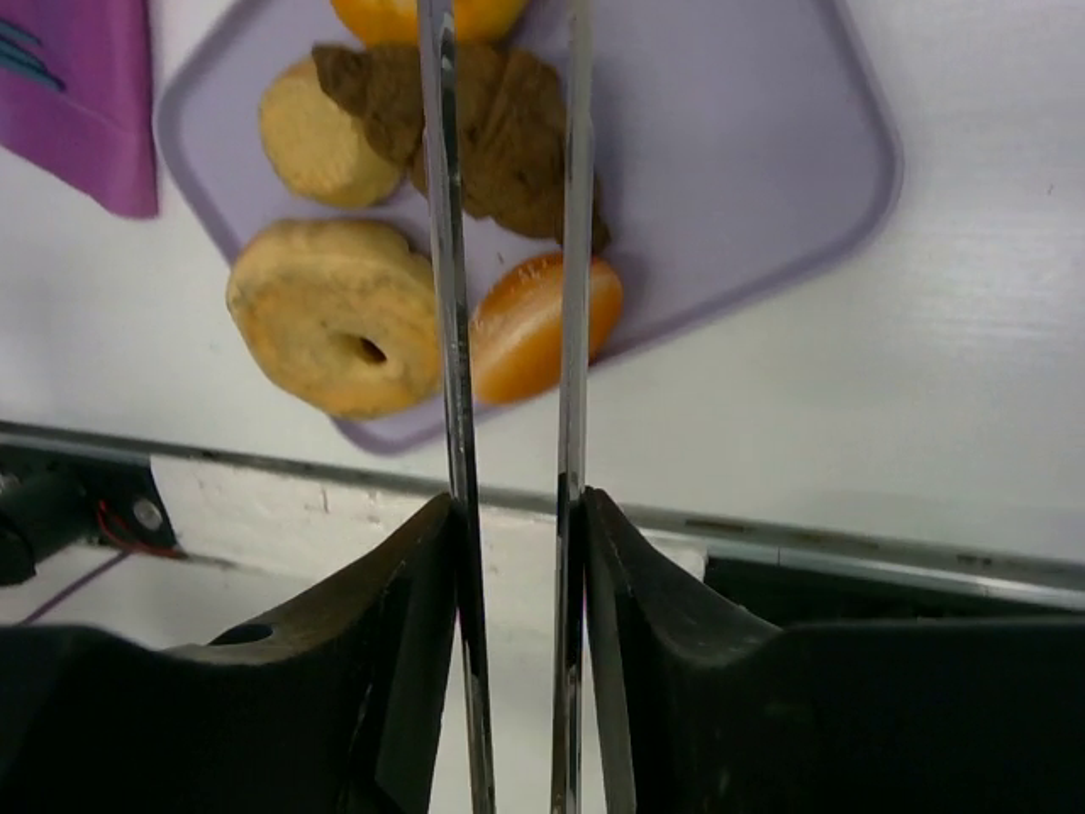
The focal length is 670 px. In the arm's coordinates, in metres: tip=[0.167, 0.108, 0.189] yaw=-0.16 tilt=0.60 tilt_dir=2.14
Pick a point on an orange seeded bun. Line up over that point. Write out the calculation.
Orange seeded bun: pixel (517, 317)
Spot straight below the gripper: (692, 306)
Gap right in the picture ≈ -0.055 m
Gap up in the picture ≈ 0.003 m
Picture right, in the arm's axes = (cos(yaw), sin(yaw)) = (cos(-0.16), sin(-0.16)) = (0.987, -0.159)
Picture up, in the arm's axes = (-sin(yaw), cos(yaw)) = (0.159, 0.987)
Move = gap right · picture right + gap up · picture up = -0.055 · (0.987, -0.159) + 0.003 · (0.159, 0.987) = (-0.054, 0.012) m
New position = tip + move = (0.167, 0.108) + (-0.054, 0.012) = (0.113, 0.120) m
Length of the move = √((-0.054)² + 0.012²) = 0.055 m
Already lined up (within 0.02 m)? 0.055 ≥ 0.02, so no
